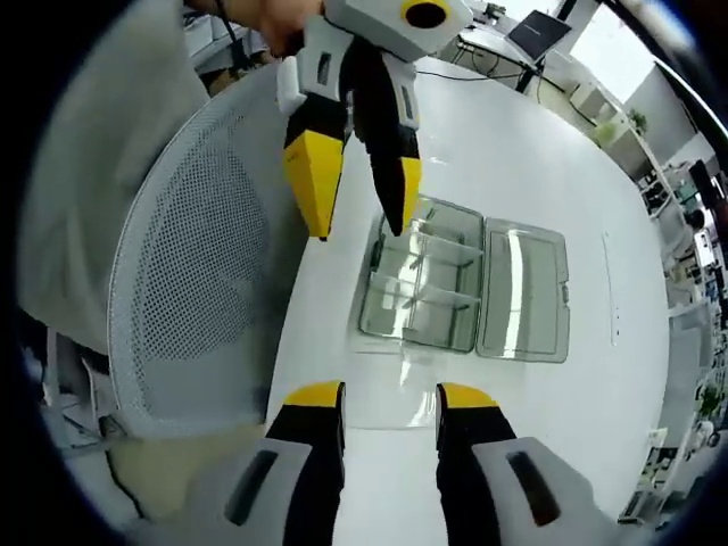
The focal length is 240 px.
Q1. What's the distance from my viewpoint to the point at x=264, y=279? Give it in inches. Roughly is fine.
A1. 10 inches.

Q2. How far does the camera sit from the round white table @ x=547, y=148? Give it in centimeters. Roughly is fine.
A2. 43 centimeters.

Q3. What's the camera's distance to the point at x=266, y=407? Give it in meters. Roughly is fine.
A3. 0.22 meters.

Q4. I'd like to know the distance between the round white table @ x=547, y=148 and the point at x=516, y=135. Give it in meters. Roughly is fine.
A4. 0.11 meters.

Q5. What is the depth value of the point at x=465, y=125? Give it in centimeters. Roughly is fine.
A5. 39 centimeters.

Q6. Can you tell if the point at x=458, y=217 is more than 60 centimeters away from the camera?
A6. No.

